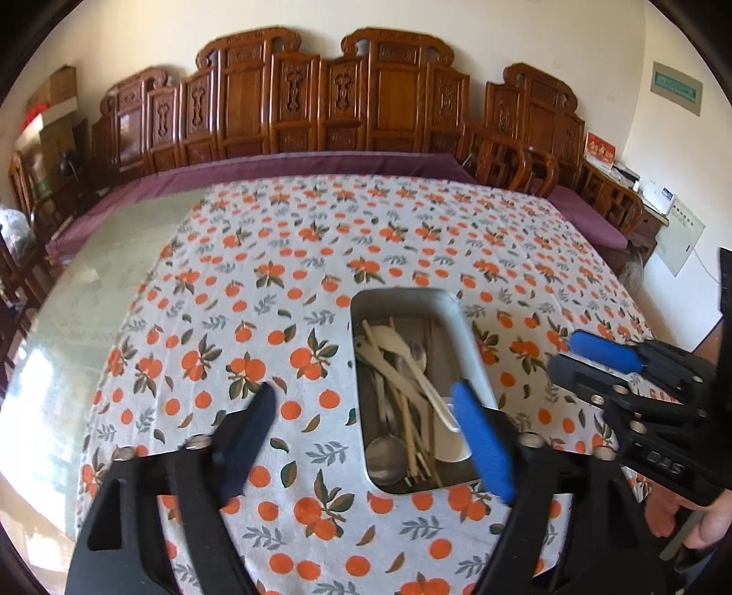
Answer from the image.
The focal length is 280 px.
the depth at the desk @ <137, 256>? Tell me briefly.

41.5 centimetres.

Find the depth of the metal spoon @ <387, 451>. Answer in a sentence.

I'd say 23.3 centimetres.

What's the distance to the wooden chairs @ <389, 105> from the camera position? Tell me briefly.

Maybe 103.0 centimetres.

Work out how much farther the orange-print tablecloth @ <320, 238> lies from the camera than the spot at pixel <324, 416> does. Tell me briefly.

About 19.4 centimetres further away.

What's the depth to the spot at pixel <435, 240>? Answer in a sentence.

The camera is 47.6 centimetres from the spot at pixel <435, 240>.

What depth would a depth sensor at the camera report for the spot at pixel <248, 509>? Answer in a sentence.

That's 19.2 centimetres.

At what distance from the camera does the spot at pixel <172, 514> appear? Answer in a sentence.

I'd say 16.9 centimetres.

